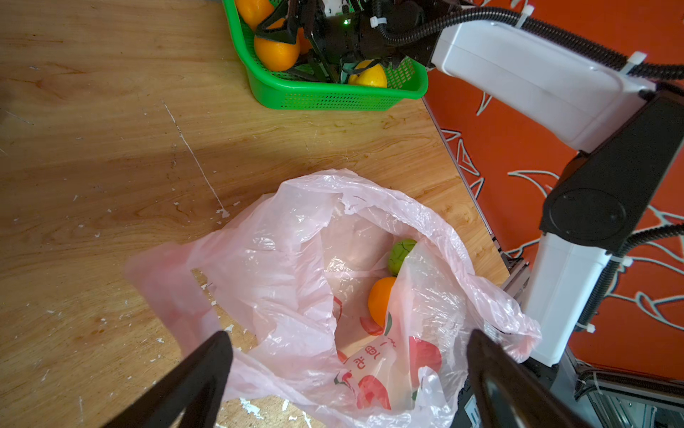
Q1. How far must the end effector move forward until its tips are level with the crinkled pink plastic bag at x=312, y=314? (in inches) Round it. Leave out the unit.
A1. 4

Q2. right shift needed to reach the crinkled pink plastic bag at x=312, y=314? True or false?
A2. False.

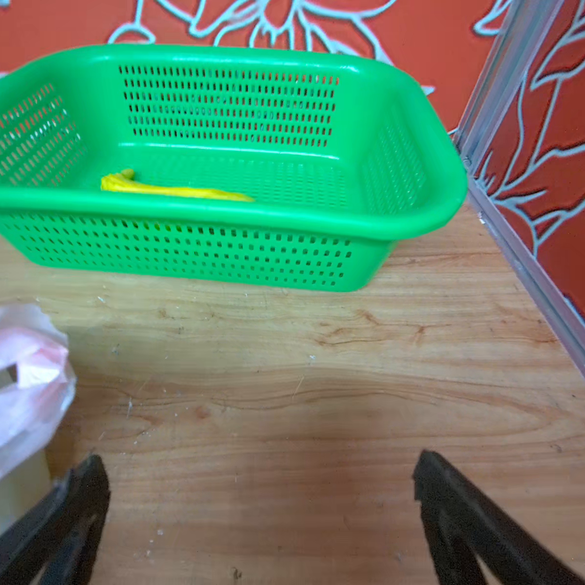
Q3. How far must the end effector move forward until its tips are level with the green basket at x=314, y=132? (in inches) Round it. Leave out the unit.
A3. 14

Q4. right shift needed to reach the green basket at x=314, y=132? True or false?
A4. True.

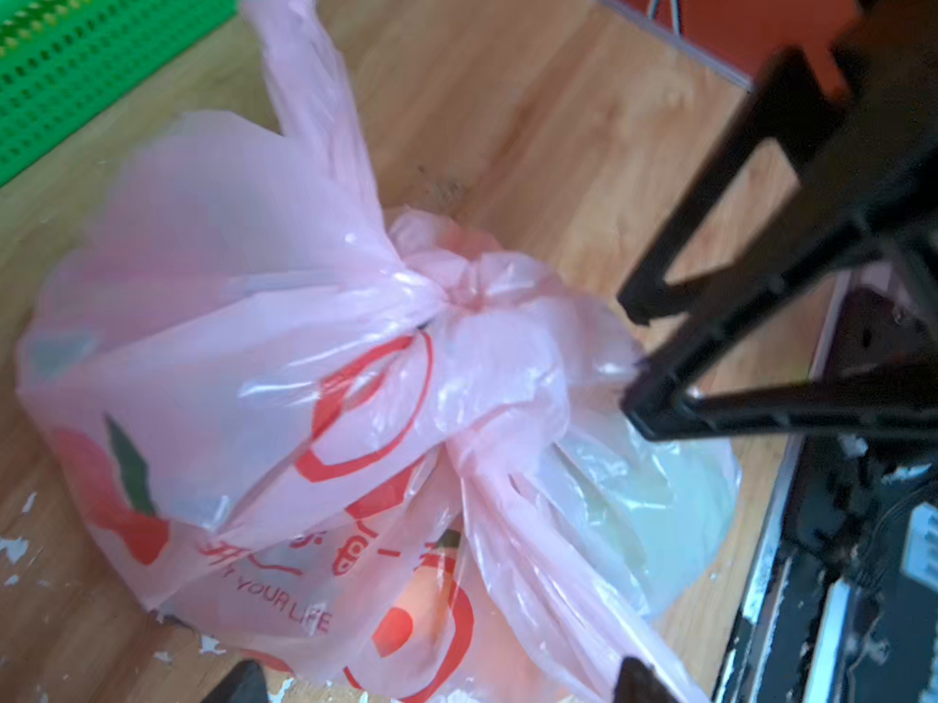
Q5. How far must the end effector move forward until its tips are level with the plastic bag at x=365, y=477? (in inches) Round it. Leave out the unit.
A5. 2

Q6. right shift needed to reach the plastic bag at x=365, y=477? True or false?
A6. False.

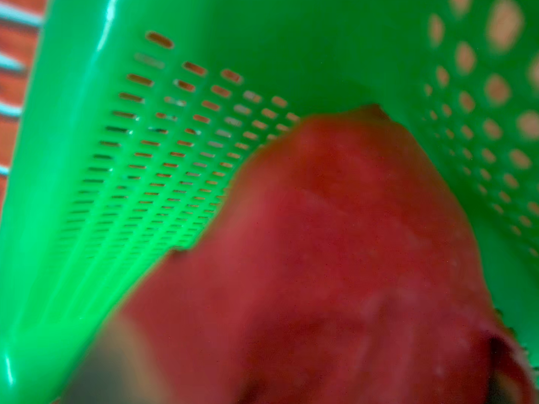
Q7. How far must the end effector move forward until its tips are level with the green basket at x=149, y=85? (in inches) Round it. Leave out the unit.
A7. 1

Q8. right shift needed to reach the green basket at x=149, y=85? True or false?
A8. False.

